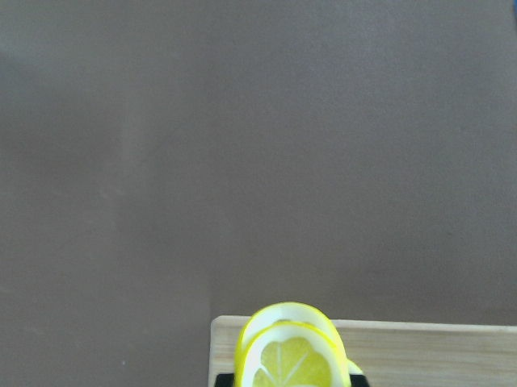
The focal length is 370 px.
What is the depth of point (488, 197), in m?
0.21
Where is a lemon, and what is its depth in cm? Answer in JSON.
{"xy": [289, 354], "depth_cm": 13.4}
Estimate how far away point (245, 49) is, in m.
0.25
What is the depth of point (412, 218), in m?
0.22
